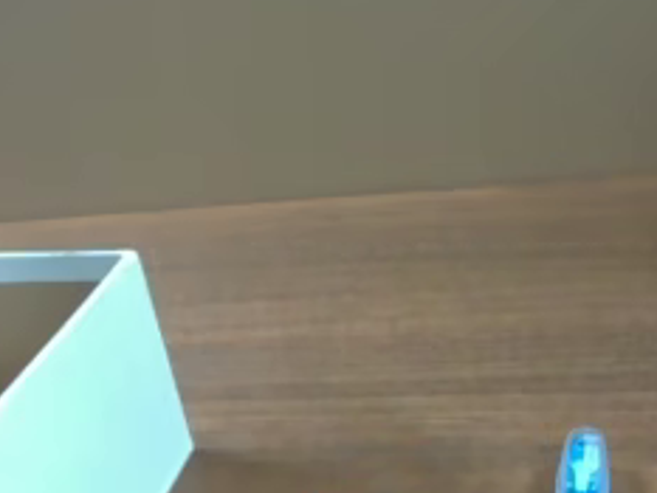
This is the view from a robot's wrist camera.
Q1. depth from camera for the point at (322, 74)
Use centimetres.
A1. Depth: 60.0 cm.

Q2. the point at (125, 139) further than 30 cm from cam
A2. yes

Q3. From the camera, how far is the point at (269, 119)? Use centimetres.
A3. Looks like 62.2 cm.

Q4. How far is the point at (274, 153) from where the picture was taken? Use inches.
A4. It's about 25.0 in away.

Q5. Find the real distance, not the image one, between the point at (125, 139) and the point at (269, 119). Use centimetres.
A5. It's about 10.4 cm.

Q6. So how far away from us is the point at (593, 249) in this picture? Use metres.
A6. It's roughly 0.515 m from the lens.

